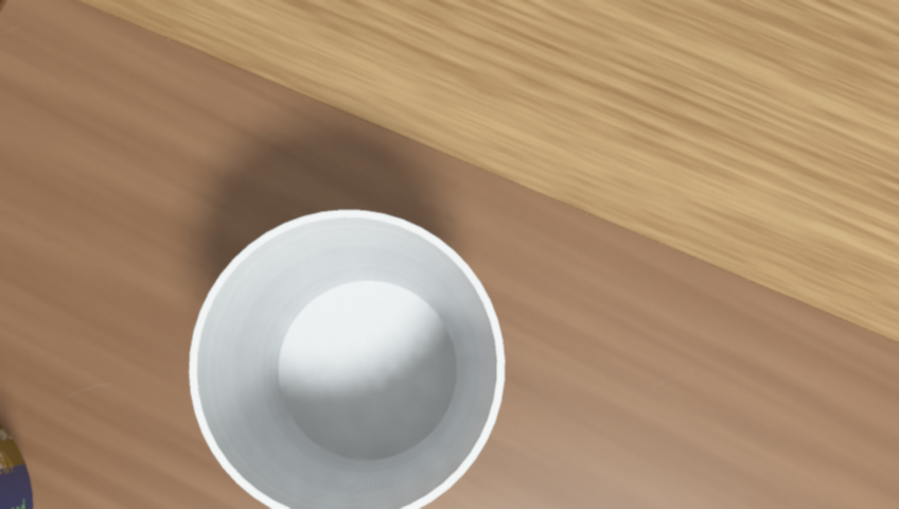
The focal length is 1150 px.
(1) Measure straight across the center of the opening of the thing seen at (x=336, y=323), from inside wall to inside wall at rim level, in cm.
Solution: 5.8
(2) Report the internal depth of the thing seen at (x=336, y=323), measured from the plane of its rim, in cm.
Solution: 6.5
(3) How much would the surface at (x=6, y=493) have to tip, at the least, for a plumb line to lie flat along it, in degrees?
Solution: 5
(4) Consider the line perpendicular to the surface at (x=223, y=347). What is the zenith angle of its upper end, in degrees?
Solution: 85
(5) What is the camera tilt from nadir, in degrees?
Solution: 6
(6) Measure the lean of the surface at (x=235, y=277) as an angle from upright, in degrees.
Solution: 4
